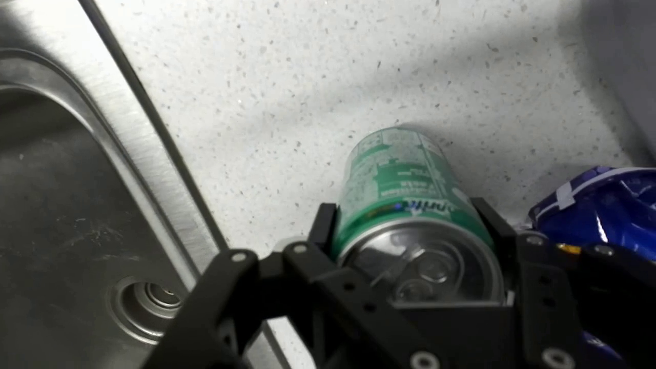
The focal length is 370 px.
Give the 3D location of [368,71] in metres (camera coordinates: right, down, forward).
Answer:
(0.020, -0.058, 0.201)

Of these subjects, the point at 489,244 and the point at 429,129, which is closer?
the point at 489,244

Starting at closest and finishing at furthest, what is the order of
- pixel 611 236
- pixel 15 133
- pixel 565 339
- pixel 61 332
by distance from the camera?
pixel 565 339 < pixel 611 236 < pixel 15 133 < pixel 61 332

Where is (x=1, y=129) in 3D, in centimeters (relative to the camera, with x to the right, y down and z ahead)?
(-31.6, -4.9, 35.8)

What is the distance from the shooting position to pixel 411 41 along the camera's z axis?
7.58 inches

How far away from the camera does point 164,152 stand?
0.232 m

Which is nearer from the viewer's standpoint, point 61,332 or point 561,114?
point 561,114

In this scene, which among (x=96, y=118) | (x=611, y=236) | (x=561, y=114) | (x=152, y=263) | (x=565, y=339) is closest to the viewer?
(x=565, y=339)

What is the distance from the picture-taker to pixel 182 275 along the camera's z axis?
278mm

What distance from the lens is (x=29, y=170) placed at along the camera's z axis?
15.61 inches

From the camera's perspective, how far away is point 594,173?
0.181 m

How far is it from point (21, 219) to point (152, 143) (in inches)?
12.72

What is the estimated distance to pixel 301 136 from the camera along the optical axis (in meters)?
0.220

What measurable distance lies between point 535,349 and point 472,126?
156mm

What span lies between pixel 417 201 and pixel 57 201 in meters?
0.439

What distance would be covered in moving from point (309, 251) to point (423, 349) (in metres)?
0.054

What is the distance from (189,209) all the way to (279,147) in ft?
0.254

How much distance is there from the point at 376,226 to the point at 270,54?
0.409ft

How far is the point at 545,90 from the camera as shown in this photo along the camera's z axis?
197 millimetres

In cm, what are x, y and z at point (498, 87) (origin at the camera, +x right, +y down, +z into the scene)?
(8.9, -4.9, 19.9)

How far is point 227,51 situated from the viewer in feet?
0.666

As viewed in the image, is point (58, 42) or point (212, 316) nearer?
point (212, 316)

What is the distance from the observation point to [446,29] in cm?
18.9
